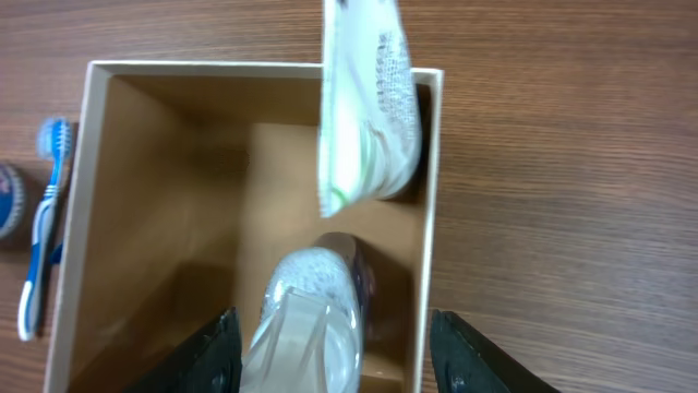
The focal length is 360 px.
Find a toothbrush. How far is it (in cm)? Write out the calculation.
Pixel: (55, 138)
Edges: (33, 337), (57, 118)
Apparent size = √((57 - 33)² + (337 - 118)²) = 220 px
Actual size ≈ 18.5 cm
Depth = focal length × actual size / apparent size = 360 × 18.5 / 220 = 30.3 cm
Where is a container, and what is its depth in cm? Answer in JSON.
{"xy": [192, 203], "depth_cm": 28.2}
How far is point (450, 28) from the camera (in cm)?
26.5
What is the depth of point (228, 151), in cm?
28.1
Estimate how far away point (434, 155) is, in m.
0.157
